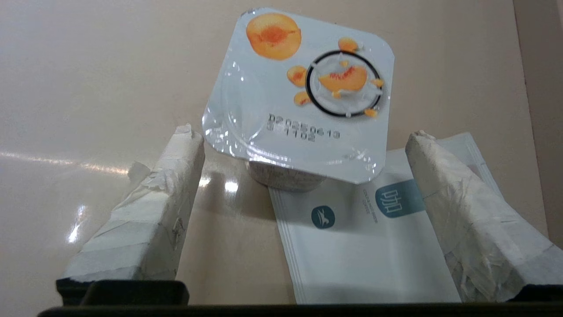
**Question:** Find the depth of point x=400, y=150. I need it in meters.
**Answer:** Around 0.160 m.

**Question:** Who's closer to the camera, the cup at pixel x=299, y=97 or point x=217, y=220?
**Answer:** The cup at pixel x=299, y=97.

**Question:** Is the distance from the camera to point x=14, y=64 greater than the distance to point x=354, y=114? (yes/no)
**Answer:** Yes.

**Question:** Determine the distance from the cup at pixel x=299, y=97 to point x=455, y=49. I need it in meters.
**Answer:** Around 0.150 m.

**Question:** I'm trying to figure out if point x=455, y=49 or point x=127, y=125 is closer to the camera. Which?
**Answer:** Point x=127, y=125.

**Question:** Is point x=195, y=269 out past 0.3 m from the camera? (yes/no)
**Answer:** No.

